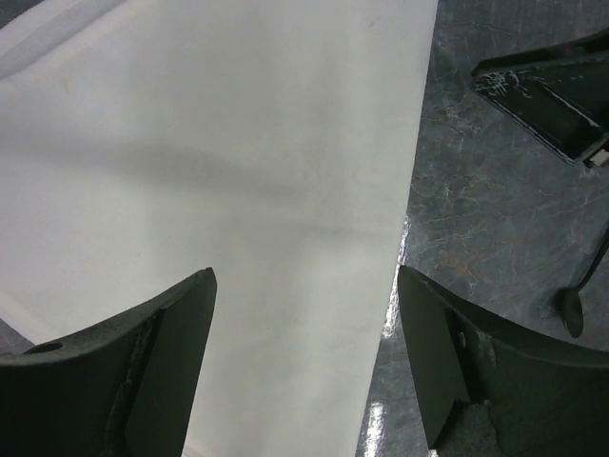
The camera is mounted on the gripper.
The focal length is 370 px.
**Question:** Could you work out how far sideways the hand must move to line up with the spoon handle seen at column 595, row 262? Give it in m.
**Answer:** Right: 0.328 m.

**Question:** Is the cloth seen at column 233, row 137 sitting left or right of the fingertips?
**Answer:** Left.

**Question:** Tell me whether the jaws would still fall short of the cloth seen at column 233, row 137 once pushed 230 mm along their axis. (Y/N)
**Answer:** N.

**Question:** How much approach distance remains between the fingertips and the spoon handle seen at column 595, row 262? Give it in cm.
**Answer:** 15.9 cm.

